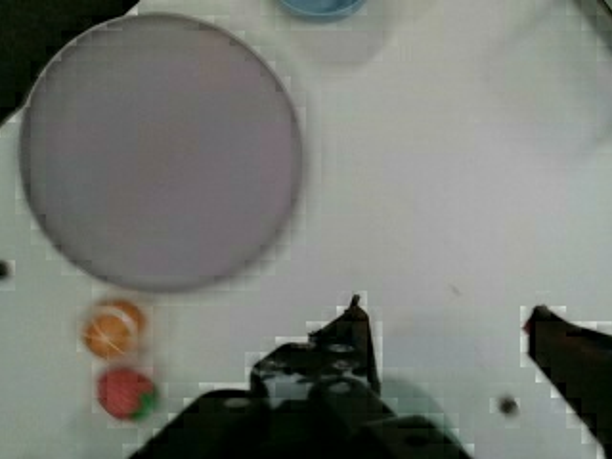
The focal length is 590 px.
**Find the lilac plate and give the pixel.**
[161, 150]

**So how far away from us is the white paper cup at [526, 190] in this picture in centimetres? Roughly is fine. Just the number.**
Not in frame.

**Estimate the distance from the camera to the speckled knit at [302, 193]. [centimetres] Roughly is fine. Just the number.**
Speckled knit not found.

